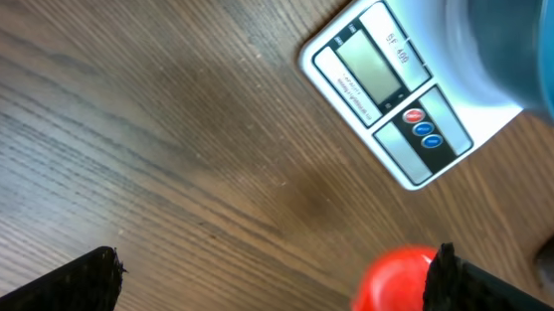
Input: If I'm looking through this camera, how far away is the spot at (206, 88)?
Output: Around 21.2 cm
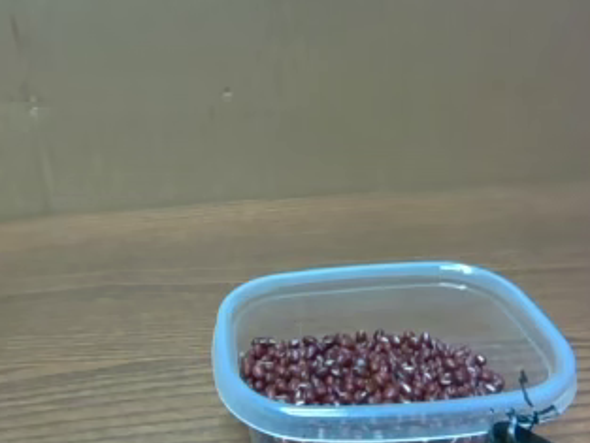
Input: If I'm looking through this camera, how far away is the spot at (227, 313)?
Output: Around 31.6 cm
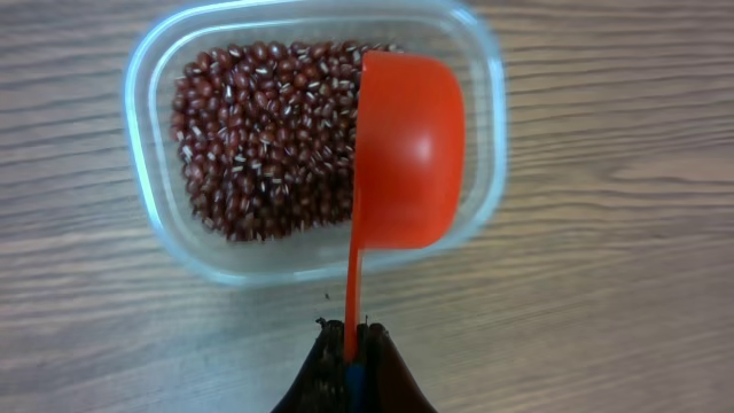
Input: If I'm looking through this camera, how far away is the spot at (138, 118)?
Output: Around 13.7 cm
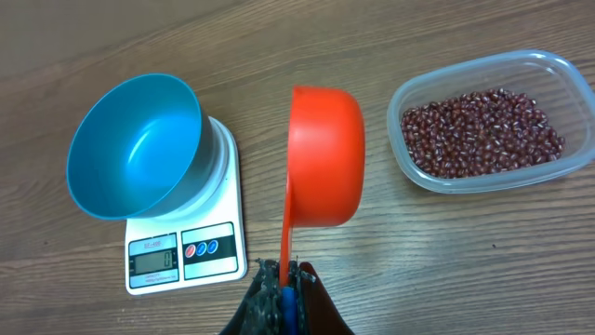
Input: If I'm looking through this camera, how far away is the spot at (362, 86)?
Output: Around 38.7 cm
